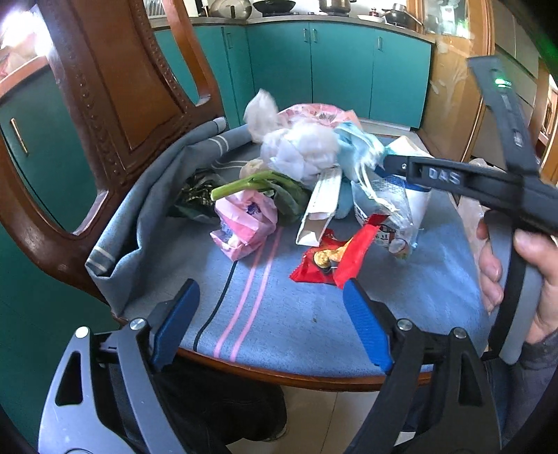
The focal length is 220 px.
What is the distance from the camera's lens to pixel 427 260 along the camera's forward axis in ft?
0.602

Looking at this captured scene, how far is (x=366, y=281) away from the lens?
18.3 cm

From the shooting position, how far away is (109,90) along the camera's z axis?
0.496 ft

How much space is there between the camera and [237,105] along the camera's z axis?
1.169 m

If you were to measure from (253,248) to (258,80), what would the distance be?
1531 mm

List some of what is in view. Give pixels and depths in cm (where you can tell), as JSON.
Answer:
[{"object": "green vegetable stalk", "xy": [240, 185], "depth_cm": 18.2}, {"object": "pink bag", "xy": [244, 224], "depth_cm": 19.3}, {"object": "white plastic bag", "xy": [300, 143]}, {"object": "blue towel", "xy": [279, 314], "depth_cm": 17.5}, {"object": "long white carton", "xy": [322, 206], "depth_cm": 17.5}, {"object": "red snack wrapper", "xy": [334, 258], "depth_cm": 15.0}]

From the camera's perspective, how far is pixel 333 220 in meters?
0.239

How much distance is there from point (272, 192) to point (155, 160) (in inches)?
5.73

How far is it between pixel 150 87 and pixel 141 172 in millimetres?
124

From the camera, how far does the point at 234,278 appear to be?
20.5 cm

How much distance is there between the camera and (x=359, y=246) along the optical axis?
146 millimetres

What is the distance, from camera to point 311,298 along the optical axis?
0.599 feet

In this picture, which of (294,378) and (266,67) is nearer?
(294,378)

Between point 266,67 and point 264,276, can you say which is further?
point 266,67

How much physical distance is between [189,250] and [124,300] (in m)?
0.096

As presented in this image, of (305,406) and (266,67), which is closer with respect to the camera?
(305,406)

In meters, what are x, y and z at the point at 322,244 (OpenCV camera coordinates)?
(0.048, 0.018, 0.195)

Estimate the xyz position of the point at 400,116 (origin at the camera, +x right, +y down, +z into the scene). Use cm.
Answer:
(97.7, -81.0, 123.8)
